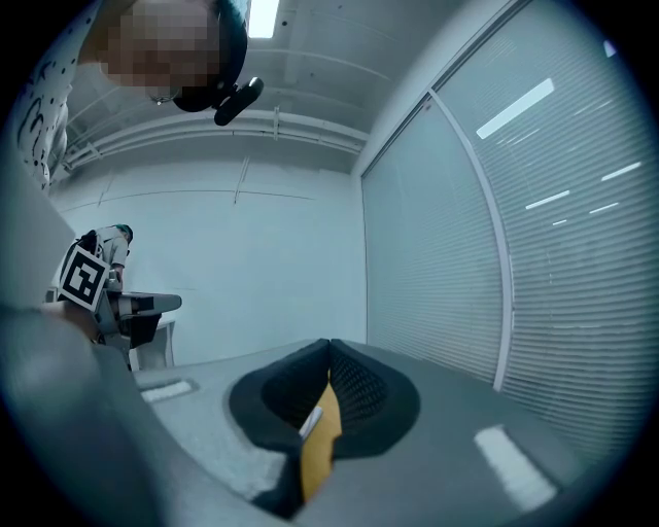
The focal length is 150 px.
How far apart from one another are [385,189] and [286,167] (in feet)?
4.31

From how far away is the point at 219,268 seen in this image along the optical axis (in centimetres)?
135.5

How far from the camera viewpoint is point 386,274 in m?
1.18

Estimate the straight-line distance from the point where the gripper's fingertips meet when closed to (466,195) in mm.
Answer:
906

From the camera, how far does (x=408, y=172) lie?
977 millimetres

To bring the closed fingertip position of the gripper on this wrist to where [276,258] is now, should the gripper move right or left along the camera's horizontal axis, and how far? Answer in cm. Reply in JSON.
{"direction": "left", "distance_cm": 55.0}

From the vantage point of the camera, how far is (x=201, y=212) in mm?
1369

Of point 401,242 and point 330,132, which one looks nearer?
point 401,242

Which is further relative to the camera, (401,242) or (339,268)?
(339,268)

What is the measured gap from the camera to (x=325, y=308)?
1.56 meters

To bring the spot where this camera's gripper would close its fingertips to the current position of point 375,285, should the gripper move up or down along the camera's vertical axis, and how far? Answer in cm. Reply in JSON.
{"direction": "down", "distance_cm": 14.5}

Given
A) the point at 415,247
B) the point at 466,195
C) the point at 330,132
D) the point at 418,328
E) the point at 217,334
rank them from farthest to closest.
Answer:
the point at 330,132 → the point at 217,334 → the point at 415,247 → the point at 418,328 → the point at 466,195

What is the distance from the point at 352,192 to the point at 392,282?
4.296ft

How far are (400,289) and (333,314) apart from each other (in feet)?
2.62

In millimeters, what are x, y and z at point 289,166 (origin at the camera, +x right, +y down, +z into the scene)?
(-534, -1257, 1781)

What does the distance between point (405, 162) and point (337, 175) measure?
113.4 cm

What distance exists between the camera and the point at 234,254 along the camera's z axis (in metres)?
1.42

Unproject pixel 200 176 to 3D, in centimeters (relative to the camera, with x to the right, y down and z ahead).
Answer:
(-160.0, -106.1, 140.9)

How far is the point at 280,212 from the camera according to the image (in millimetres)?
1632

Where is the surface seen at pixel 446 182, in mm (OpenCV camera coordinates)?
(641, -447, 686)

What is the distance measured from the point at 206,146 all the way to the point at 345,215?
2.19m

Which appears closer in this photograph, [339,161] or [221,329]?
[221,329]

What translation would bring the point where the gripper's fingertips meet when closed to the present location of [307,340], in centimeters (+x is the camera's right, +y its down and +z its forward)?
(-23.2, 72.8, 135.3)

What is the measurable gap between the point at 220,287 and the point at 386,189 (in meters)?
1.80

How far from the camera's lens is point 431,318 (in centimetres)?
74.5

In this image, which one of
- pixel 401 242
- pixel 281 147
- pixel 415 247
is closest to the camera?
pixel 415 247

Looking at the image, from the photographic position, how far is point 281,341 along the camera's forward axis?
4.571 ft
